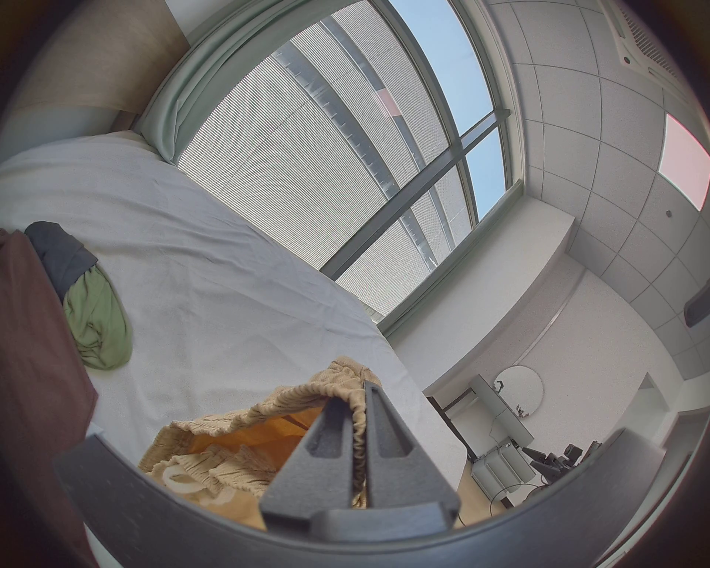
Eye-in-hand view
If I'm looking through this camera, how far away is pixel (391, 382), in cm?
82.4 centimetres, roughly.
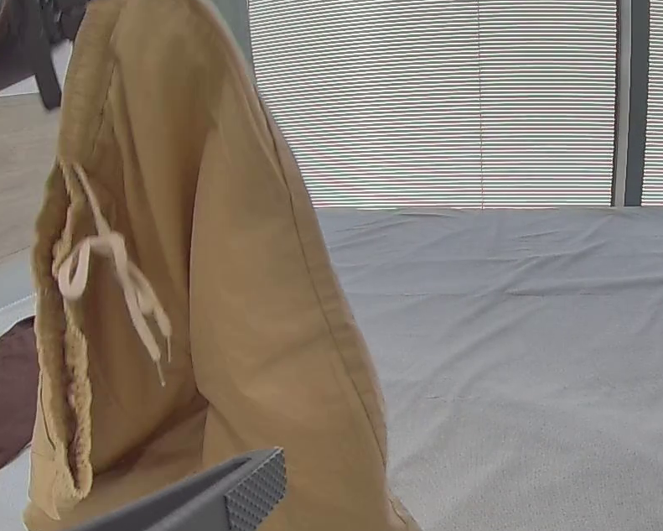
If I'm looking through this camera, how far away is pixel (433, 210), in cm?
139.5 centimetres, roughly.
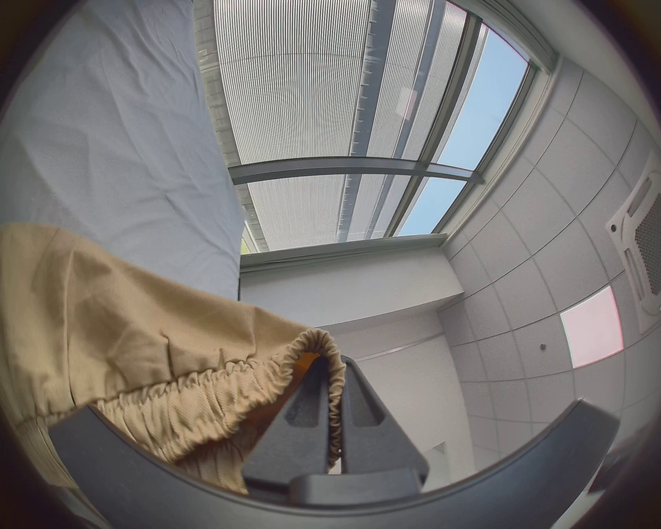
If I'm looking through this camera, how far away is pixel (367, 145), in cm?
127.3 centimetres, roughly.
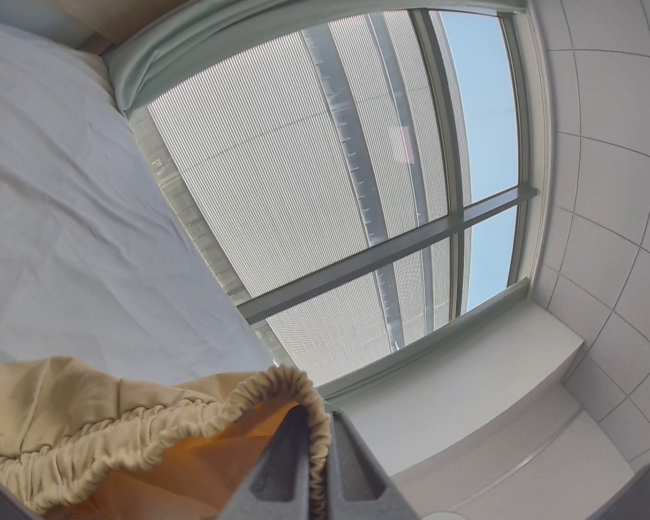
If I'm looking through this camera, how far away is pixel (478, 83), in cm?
133.3 centimetres, roughly.
